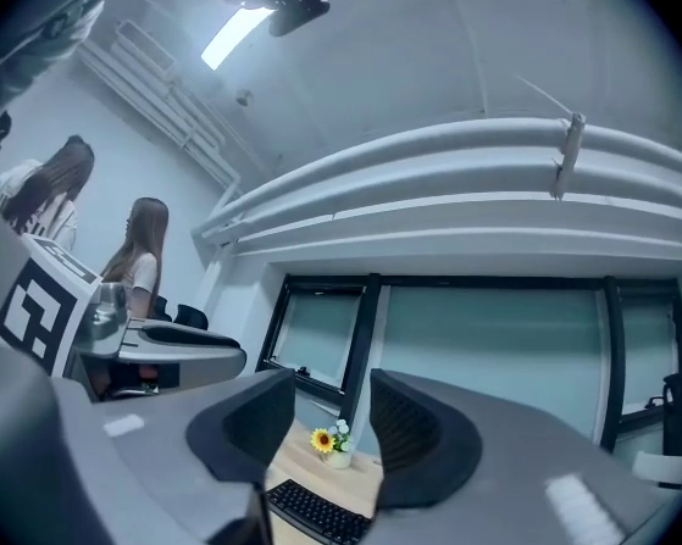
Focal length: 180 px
Input: what's the gap in depth from the surface at (426, 324) to the surface at (187, 259)
I need it in meters.
Output: 0.63 m
Input: I want to know how far the surface at (330, 289) is from the camera. I need it in meters.
Output: 1.49 m
Input: Find the real distance, not the image one, between the surface at (187, 259) and the surface at (330, 289). I need it in meters.
Output: 1.72 m
Input: Determine whether the surface at (271, 322) or the surface at (377, 143) is closer to the camera.
Output: The surface at (377, 143)
Input: How far is the surface at (466, 185) from where the picture was taken? I need it in meters.
Output: 0.71 m
